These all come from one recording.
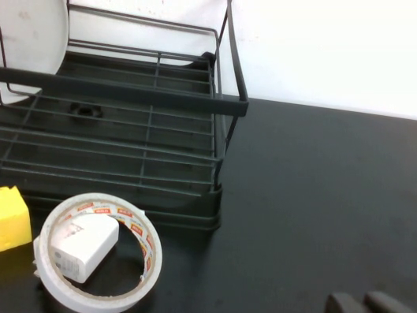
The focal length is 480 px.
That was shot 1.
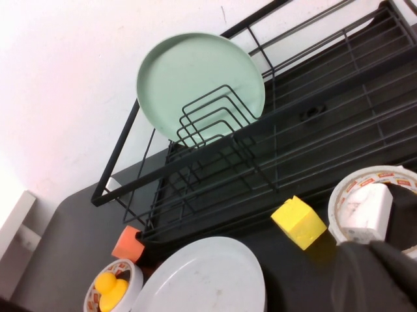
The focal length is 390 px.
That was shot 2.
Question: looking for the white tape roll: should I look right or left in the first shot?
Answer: Left

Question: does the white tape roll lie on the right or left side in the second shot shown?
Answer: Right

